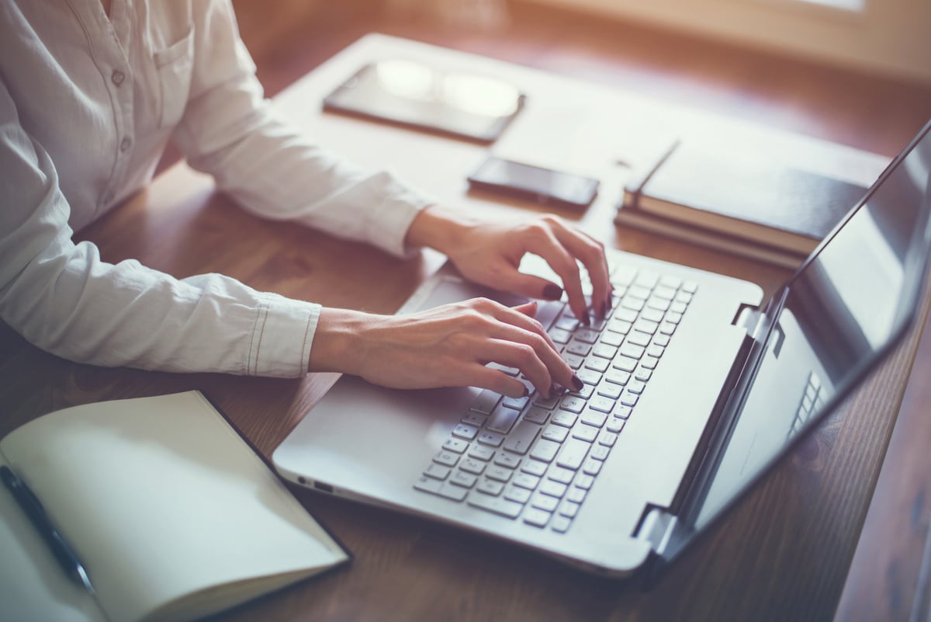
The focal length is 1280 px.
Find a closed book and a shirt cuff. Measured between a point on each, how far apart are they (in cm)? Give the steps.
Closed book: at (743, 196), depth ≈ 126.0 cm
Shirt cuff: at (396, 218), depth ≈ 120.9 cm
Offset across the image ≈ 34.0 cm
Depth offset = 126.0 − 120.9 = 5.1 cm
Straight-line distance = √(offset across the image² + depth offset²) = √(34.0² + 5.1²) = 34.4 cm
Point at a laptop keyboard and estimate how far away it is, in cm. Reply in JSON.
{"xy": [562, 427], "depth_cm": 101.7}
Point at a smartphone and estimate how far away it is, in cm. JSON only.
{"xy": [534, 182], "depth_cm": 130.8}
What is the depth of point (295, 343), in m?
1.052
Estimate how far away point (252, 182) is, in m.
1.265
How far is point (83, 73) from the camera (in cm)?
111.9
